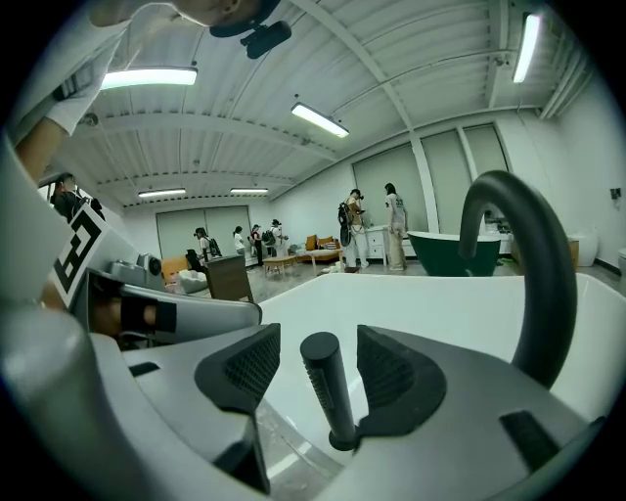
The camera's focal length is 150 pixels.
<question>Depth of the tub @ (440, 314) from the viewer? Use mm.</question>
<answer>In this image, the depth of the tub @ (440, 314) is roughly 446 millimeters.</answer>
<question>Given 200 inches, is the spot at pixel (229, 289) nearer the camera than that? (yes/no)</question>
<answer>Yes</answer>
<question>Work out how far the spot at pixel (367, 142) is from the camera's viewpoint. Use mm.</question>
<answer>The camera is separated from the spot at pixel (367, 142) by 2914 millimeters.</answer>
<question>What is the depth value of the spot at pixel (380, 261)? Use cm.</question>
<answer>Measured from the camera, the spot at pixel (380, 261) is 336.9 centimeters away.</answer>
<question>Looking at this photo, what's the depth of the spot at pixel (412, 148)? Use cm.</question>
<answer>The z-distance from the camera to the spot at pixel (412, 148) is 253.3 centimeters.</answer>
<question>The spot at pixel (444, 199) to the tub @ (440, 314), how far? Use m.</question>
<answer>Taking depth into account, the spot at pixel (444, 199) and the tub @ (440, 314) are 3.181 meters apart.</answer>
